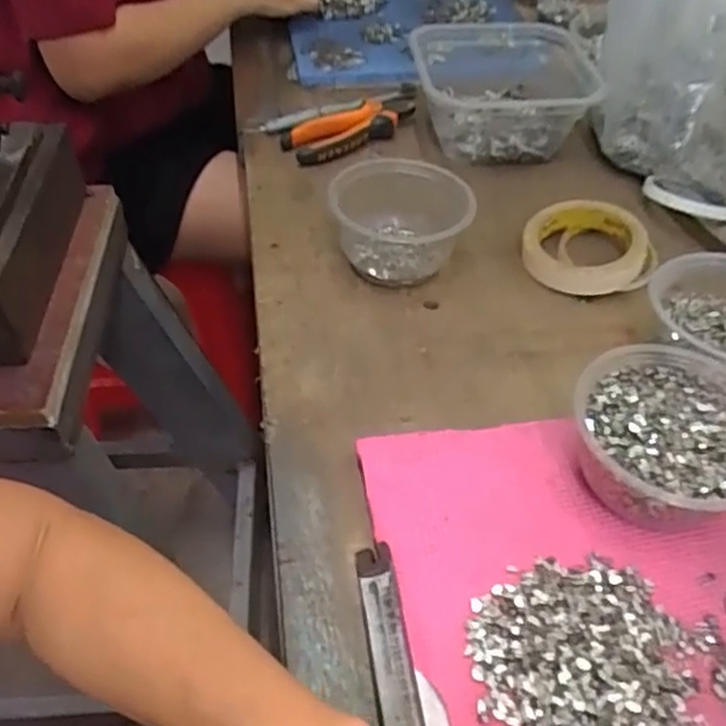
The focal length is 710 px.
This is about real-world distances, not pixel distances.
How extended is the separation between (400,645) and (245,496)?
71.8 cm

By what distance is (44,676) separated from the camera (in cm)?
87.1

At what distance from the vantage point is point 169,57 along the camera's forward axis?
827 millimetres

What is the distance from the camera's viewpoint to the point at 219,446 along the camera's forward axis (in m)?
1.044

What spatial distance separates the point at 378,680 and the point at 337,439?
0.532 ft

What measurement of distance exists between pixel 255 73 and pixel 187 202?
0.232 metres

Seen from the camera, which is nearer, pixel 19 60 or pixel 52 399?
pixel 52 399

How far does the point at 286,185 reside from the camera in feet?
2.226

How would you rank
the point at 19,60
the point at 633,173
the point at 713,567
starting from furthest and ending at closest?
the point at 19,60 > the point at 633,173 > the point at 713,567

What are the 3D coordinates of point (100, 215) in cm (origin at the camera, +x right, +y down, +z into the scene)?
(-25.9, -14.5, 70.0)

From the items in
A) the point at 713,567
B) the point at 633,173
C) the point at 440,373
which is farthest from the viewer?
the point at 633,173

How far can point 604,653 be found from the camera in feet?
1.191

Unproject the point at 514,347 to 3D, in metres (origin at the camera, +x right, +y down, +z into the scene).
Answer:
(0.116, -0.012, 0.543)

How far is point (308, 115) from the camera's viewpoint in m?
0.733

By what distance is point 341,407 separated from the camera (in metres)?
0.490

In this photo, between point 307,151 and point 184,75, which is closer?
point 307,151

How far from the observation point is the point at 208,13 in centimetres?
89.8

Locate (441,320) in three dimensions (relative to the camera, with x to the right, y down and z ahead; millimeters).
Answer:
(61, -34, 557)

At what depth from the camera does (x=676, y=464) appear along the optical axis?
396 mm

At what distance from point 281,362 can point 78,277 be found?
24.3 cm

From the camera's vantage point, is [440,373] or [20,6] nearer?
[440,373]

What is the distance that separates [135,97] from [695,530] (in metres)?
0.768

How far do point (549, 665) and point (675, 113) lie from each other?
519mm
